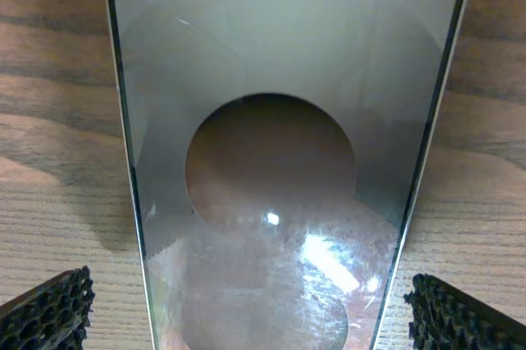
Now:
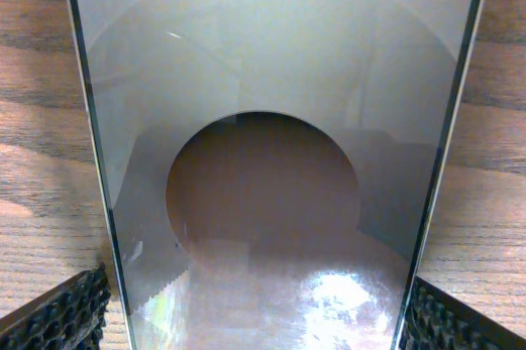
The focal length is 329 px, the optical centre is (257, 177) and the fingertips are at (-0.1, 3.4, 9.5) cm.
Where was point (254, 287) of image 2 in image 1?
[260, 251]
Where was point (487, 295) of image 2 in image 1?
[466, 264]
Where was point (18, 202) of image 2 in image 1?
[48, 171]
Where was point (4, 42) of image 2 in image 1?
[43, 25]
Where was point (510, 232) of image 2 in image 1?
[487, 208]
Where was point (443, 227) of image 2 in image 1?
[429, 202]
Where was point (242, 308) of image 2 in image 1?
[249, 269]
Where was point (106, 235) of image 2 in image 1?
[126, 203]
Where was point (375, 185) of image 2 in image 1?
[369, 158]
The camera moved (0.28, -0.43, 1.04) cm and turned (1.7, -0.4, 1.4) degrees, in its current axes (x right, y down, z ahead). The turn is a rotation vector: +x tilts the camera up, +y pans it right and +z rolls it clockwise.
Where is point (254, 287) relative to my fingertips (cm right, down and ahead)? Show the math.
In image 1: (260, 251)
Lens distortion: small
Without the rotation = (260, 251) rotated by (-1.7, 0.4, -1.4) degrees = (264, 261)
Parallax in y = 261 - 287 = -26 px
Pixels from centre = 261 - 177 = 84 px
Depth = (focal length * move down - pixels from centre * move ahead) / parallax = (329 * (-0.43) - 84 * 1.04) / (-26) = (-141.47 - 87.36) / (-26) = -228.83 / (-26) = 8.8 cm
Right of the camera = (x - centre x) * depth / focal length = (254 - 257) * 8.8 / 329 = -0.1 cm
Down from the camera = (y - centre y) * depth / focal length = (287 - 177) * 8.8 / 329 = 2.9 cm
Offset = (right, down, depth) - fingertips = (-0.1, 2.9, 8.8) - (-0.1, 3.4, 9.5) = (0.0, -0.5, -0.7) cm
Between the fingers? yes
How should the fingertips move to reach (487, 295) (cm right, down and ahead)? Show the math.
In image 1: (466, 264)
Lens distortion: small
Without the rotation = (466, 264) rotated by (-1.7, 0.4, -1.4) degrees = (473, 270)
Parallax in y = 270 - 295 = -25 px
Pixels from centre = 270 - 177 = 93 px
Depth = (focal length * move down - pixels from centre * move ahead) / parallax = (329 * (-0.43) - 93 * 1.04) / (-25) = (-141.47 - 96.72) / (-25) = -238.19 / (-25) = 9.5 cm
Right of the camera = (x - centre x) * depth / focal length = (487 - 257) * 9.5 / 329 = 6.6 cm
Down from the camera = (y - centre y) * depth / focal length = (295 - 177) * 9.5 / 329 = 3.4 cm
Offset = (right, down, depth) - fingertips = (6.6, 3.4, 9.5) - (-0.1, 3.4, 9.5) = (6.7, 0.0, 0.0) cm
Between the fingers? no
